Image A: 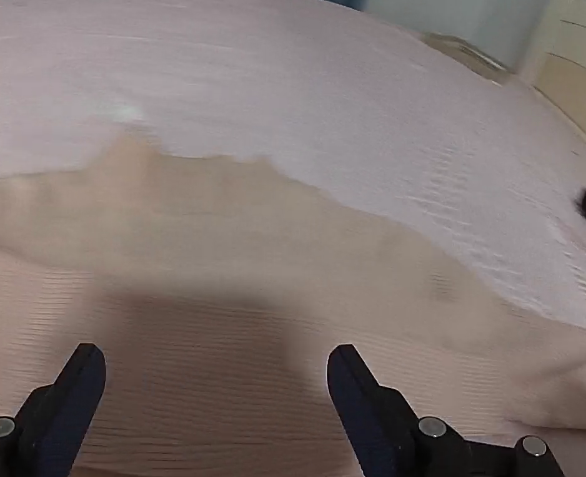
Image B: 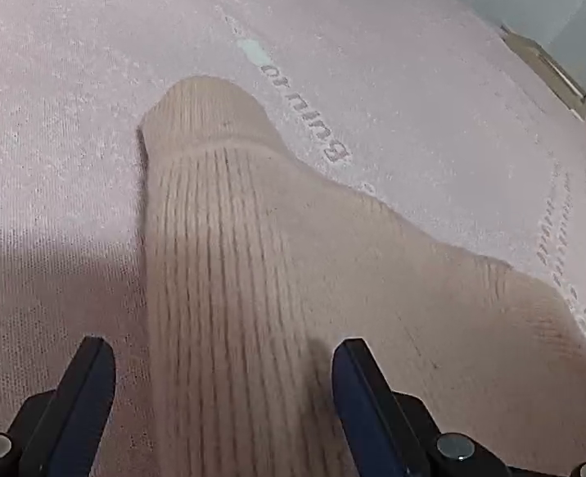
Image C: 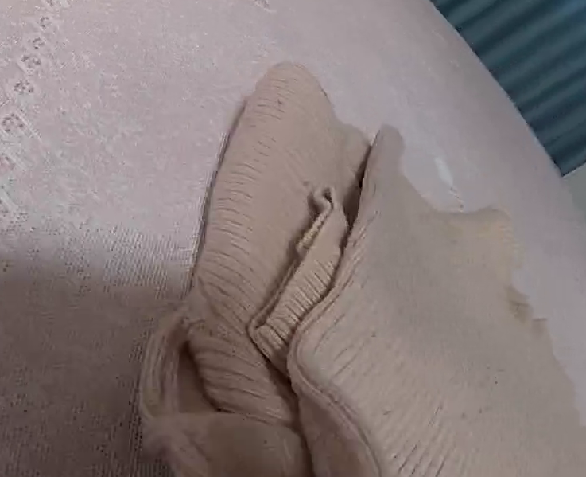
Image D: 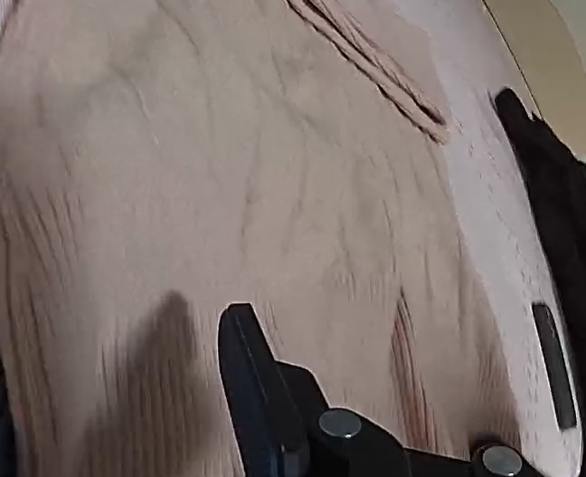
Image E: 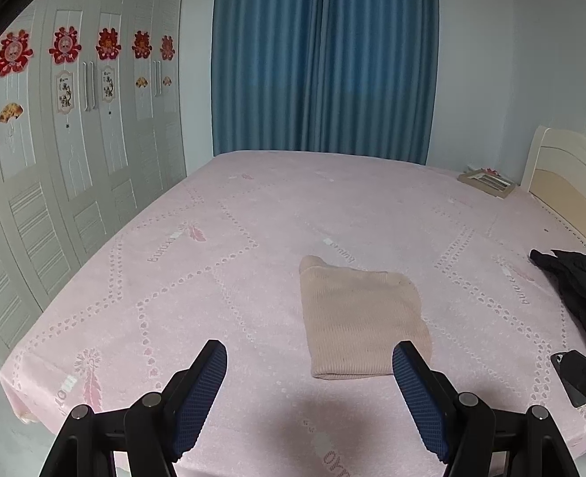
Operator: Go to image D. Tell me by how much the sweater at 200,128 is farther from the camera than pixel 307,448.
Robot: around 0.085 m
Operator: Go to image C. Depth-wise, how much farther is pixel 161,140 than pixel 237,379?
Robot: around 0.035 m
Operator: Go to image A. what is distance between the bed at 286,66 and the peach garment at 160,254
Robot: around 0.423 m
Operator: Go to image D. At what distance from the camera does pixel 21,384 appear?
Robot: around 0.087 m
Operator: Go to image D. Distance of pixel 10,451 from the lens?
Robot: around 0.077 m
